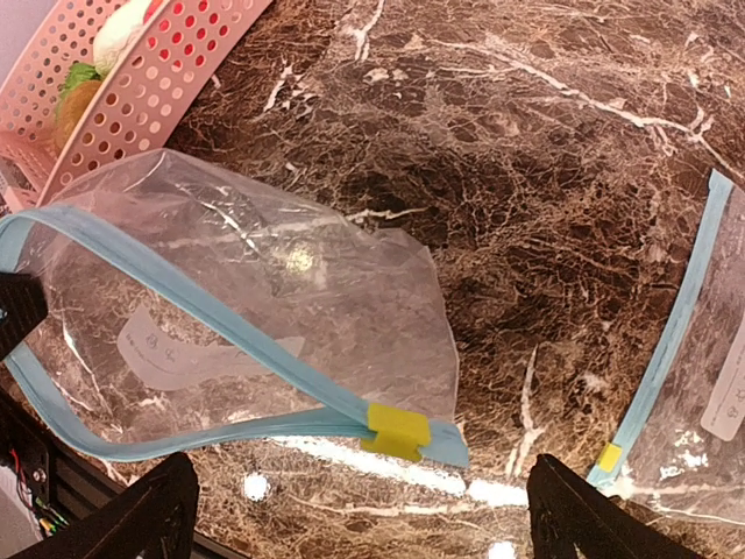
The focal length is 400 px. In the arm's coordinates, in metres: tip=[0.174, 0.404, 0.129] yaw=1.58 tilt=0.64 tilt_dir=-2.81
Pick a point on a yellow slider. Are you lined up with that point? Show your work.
Yellow slider: pixel (399, 430)
Where the gripper would land if lowered vertically: (412, 412)
Error right in the picture ≈ 0.009 m, ignoring height (the point only appears left of the landing spot because of the viewpoint)
Error up in the picture ≈ 0.014 m, ignoring height (the point only appears below the landing spot because of the viewpoint)
Picture right, in the arm's axes = (cos(yaw), sin(yaw)) = (cos(1.58), sin(1.58)) = (-0.009, 1.000)
Picture up, in the arm's axes = (-sin(yaw), cos(yaw)) = (-1.000, -0.009)
Move = error right · picture right + error up · picture up = 0.009 · (-0.009, 1.000) + 0.014 · (-1.000, -0.009) = (-0.014, 0.009) m
Goal = tip + move = (0.174, 0.404) + (-0.014, 0.009) = (0.160, 0.413) m
Length of the move = √((-0.014)² + 0.009²) = 0.017 m
Lined up (within 0.02 m)? 0.017 < 0.02, so yes
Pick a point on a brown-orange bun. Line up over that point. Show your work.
Brown-orange bun: pixel (71, 107)
Where the gripper would land if lowered vertically: (412, 412)
Error right in the picture ≈ -0.252 m
Error up in the picture ≈ 0.210 m
Picture right, in the arm's axes = (cos(yaw), sin(yaw)) = (cos(1.58), sin(1.58)) = (-0.009, 1.000)
Picture up, in the arm's axes = (-sin(yaw), cos(yaw)) = (-1.000, -0.009)
Move = error right · picture right + error up · picture up = -0.252 · (-0.009, 1.000) + 0.210 · (-1.000, -0.009) = (-0.208, -0.254) m
Goal = tip + move = (0.174, 0.404) + (-0.208, -0.254) = (-0.034, 0.150) m
Length of the move = √((-0.208)² + (-0.254)²) = 0.328 m
Lined up to begin with (within 0.02 m)? 0.328 ≥ 0.02, so no
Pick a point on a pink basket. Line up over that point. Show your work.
Pink basket: pixel (174, 70)
Where the gripper would land if lowered vertically: (412, 412)
Error right in the picture ≈ -0.153 m
Error up in the picture ≈ 0.218 m
Picture right, in the arm's axes = (cos(yaw), sin(yaw)) = (cos(1.58), sin(1.58)) = (-0.009, 1.000)
Picture up, in the arm's axes = (-sin(yaw), cos(yaw)) = (-1.000, -0.009)
Move = error right · picture right + error up · picture up = -0.153 · (-0.009, 1.000) + 0.218 · (-1.000, -0.009) = (-0.217, -0.155) m
Goal = tip + move = (0.174, 0.404) + (-0.217, -0.155) = (-0.043, 0.249) m
Length of the move = √((-0.217)² + (-0.155)²) = 0.267 m
Lined up to begin with (within 0.02 m)? 0.267 ≥ 0.02, so no
